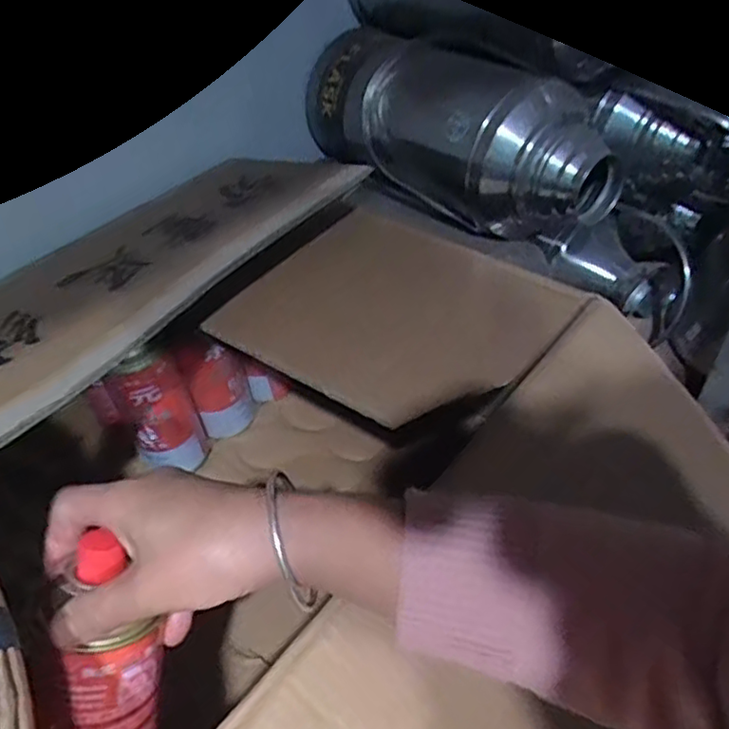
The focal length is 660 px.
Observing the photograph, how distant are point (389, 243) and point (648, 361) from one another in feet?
0.806

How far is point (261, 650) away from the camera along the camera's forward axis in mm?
548

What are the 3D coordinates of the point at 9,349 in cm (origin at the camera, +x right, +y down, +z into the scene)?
(-26.5, -1.1, 49.0)

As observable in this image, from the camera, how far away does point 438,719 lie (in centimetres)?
35.8

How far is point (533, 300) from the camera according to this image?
1.768 feet

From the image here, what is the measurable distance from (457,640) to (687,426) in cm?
34.0

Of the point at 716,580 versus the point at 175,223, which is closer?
the point at 716,580

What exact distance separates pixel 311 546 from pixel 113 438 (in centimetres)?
48.1

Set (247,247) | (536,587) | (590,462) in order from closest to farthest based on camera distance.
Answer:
(536,587)
(590,462)
(247,247)

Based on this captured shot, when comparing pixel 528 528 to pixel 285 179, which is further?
pixel 285 179

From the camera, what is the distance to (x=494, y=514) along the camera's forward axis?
302 millimetres

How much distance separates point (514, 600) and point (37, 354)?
0.374 metres

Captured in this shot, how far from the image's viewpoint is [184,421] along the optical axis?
649 mm

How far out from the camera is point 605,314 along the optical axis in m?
0.541

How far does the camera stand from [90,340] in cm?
47.5

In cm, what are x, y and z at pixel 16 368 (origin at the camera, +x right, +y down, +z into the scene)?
(-24.7, 0.3, 46.6)

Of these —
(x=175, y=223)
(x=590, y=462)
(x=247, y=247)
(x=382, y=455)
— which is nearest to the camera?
(x=590, y=462)

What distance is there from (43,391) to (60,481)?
0.349 metres

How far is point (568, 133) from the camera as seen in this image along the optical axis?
604 millimetres

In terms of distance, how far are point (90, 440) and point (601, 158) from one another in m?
0.591

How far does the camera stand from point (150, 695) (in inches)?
13.51

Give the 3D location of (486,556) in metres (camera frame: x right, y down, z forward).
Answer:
(0.053, 0.084, 0.286)

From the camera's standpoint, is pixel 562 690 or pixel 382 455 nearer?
pixel 562 690
